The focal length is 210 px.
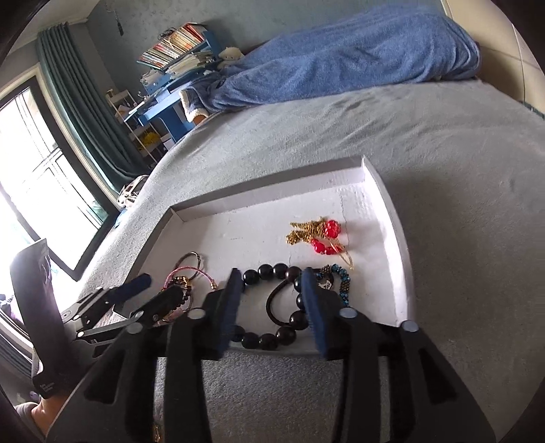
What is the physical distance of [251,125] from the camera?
0.583 m

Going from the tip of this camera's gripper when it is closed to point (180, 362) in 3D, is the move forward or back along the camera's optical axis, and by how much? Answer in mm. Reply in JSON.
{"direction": "back", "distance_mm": 79}

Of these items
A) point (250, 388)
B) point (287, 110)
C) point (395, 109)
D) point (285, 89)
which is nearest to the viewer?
point (250, 388)

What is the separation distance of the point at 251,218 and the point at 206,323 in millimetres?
193

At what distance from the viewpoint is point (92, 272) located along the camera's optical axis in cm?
32.8

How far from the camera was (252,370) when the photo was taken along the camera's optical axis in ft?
0.430

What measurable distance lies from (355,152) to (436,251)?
0.202 m

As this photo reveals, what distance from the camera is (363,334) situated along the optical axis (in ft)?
0.202

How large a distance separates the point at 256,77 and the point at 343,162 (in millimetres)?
792

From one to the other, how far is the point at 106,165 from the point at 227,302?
201.4cm

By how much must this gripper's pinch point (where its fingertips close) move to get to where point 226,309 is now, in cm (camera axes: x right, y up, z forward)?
(-1.9, 0.1, -4.9)

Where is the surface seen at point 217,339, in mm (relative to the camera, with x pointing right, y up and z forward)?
(-18, -40, 63)

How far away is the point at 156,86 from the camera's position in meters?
1.322

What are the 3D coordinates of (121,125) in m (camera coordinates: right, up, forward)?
(-1.450, 0.960, 1.507)

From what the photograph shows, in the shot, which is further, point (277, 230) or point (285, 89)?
point (285, 89)

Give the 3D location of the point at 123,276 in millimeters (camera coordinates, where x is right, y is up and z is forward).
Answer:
(-255, -92, 291)

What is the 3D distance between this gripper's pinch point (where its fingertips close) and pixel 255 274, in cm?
5.7

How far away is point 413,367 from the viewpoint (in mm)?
43

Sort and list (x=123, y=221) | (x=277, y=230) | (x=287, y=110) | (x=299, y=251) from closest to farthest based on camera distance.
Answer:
(x=299, y=251), (x=277, y=230), (x=123, y=221), (x=287, y=110)

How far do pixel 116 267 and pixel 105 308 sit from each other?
207 millimetres

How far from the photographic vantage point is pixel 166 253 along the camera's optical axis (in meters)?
0.281

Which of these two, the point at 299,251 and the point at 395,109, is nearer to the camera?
the point at 299,251

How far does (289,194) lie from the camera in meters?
0.254

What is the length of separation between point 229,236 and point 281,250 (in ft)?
0.257

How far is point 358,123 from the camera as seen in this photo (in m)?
0.354

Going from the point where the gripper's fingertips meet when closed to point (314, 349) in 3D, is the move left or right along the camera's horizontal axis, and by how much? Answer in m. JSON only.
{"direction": "right", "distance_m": 0.030}

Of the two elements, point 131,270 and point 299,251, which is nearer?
point 299,251
